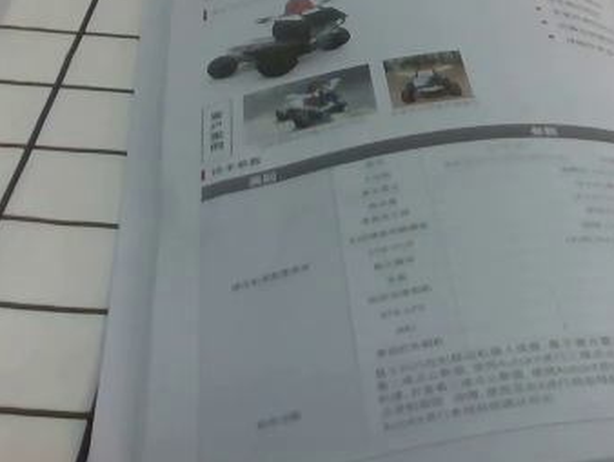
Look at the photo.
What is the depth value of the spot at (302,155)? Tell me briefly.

Looks like 36.4 cm.

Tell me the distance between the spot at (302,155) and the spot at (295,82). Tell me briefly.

About 4.4 cm apart.

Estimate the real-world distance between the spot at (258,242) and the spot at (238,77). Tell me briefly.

Roughly 9.6 cm.

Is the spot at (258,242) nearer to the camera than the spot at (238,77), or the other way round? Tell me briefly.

The spot at (258,242).

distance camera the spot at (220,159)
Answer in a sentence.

The depth is 37.4 cm.

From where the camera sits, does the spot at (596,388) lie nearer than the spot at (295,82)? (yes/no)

Yes.

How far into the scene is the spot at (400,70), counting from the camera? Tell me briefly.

Approximately 38.9 cm.

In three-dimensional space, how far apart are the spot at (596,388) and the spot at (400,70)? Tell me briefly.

approx 15.7 cm

